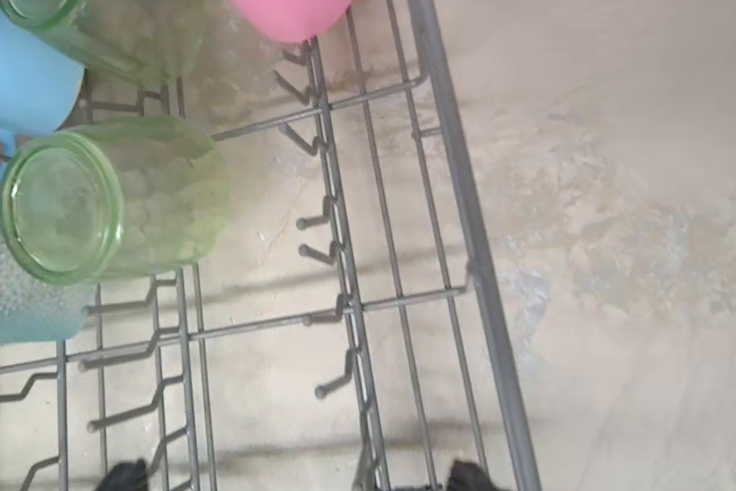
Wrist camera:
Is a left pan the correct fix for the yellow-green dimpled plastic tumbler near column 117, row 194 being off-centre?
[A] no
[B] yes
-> [B] yes
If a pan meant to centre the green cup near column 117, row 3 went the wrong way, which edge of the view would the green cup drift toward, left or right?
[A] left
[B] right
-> [A] left
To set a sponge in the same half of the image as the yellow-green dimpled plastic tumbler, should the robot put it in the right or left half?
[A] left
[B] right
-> [A] left
